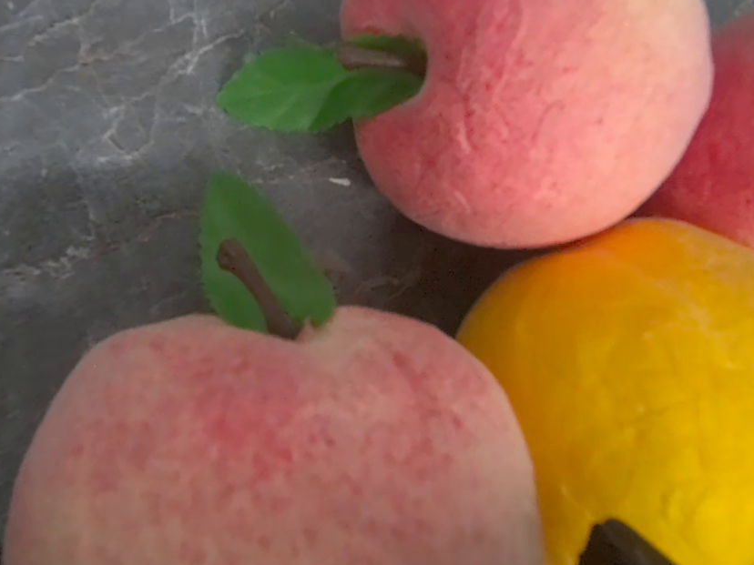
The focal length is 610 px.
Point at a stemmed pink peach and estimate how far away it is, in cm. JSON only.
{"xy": [272, 522], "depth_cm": 6.7}
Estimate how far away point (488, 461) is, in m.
0.078
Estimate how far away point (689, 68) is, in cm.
10.7
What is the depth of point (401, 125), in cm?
12.1
